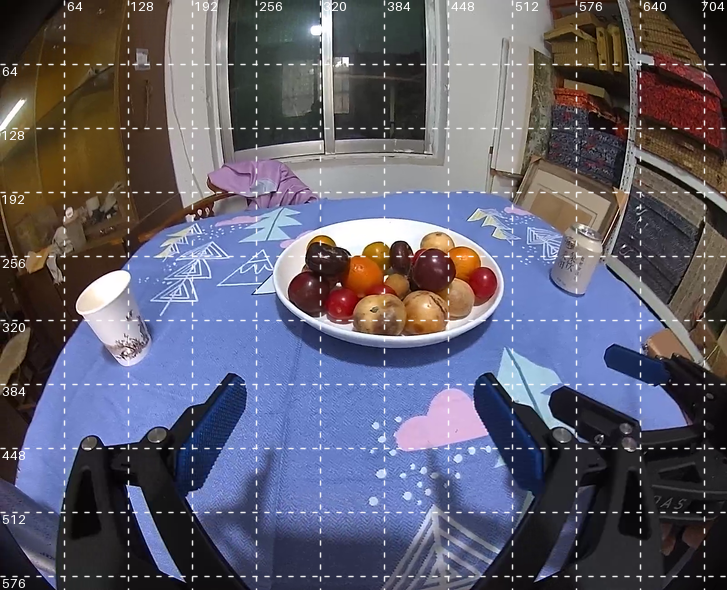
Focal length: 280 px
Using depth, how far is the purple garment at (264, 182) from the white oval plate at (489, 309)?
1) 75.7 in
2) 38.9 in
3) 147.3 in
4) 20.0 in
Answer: 2
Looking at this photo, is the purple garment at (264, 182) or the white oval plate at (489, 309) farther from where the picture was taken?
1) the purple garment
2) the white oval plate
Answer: 1
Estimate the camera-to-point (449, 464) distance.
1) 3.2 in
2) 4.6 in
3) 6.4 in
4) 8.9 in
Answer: 3
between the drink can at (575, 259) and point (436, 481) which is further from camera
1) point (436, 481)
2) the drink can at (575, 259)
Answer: 2
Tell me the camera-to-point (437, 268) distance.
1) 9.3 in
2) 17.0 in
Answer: 1
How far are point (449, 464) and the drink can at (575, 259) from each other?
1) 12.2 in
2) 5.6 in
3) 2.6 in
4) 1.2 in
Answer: 1
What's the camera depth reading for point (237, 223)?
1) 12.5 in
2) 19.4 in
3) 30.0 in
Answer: 2
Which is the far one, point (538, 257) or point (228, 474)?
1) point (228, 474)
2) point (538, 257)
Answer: 2
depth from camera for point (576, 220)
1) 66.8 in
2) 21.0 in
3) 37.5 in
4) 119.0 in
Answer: 3
